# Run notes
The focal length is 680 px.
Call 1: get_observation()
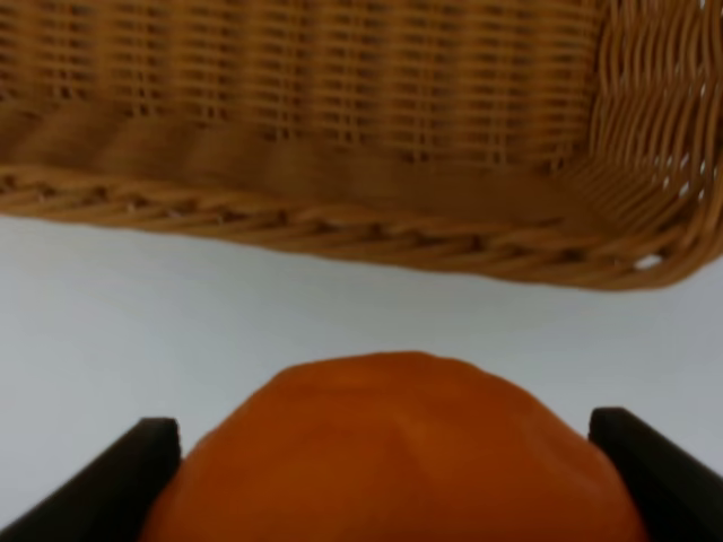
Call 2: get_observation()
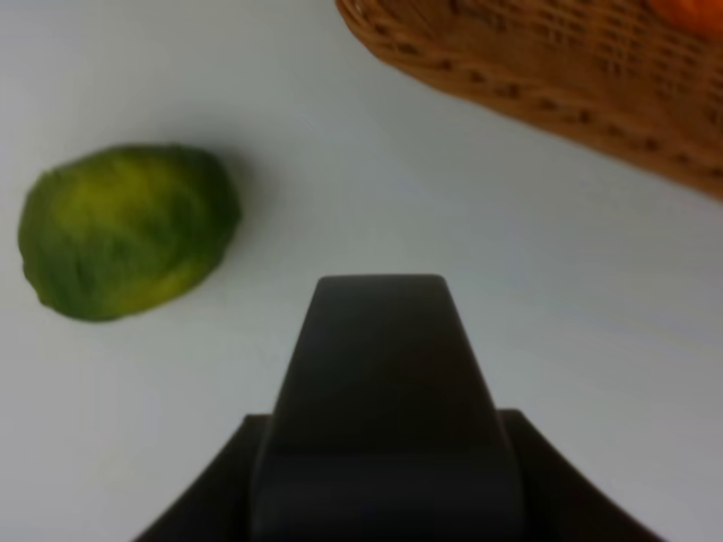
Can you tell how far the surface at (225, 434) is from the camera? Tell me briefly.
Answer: About 30.7 centimetres.
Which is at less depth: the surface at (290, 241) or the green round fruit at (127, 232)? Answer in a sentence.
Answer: It's the green round fruit at (127, 232).
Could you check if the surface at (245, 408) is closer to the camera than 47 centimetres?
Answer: Yes.
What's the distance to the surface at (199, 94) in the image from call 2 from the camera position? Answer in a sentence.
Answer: I'd estimate 28.5 centimetres.
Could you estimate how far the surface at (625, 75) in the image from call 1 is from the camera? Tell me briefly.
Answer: Somewhere near 22.1 centimetres.
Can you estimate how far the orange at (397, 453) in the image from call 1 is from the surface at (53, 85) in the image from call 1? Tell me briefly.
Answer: Around 19.4 centimetres, point to point.
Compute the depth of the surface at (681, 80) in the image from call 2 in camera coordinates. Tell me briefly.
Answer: About 27.0 centimetres from the camera.
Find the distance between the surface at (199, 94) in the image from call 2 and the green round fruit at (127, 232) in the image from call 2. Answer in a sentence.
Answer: It's about 7.8 centimetres.
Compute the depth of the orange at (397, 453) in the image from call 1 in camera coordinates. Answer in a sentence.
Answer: The depth is 8.7 centimetres.
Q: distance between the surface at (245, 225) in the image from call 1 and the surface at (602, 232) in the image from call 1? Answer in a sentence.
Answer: The distance is about 9.9 centimetres.
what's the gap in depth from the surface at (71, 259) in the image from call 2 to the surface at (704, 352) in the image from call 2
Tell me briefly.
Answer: Estimated 6.9 centimetres.
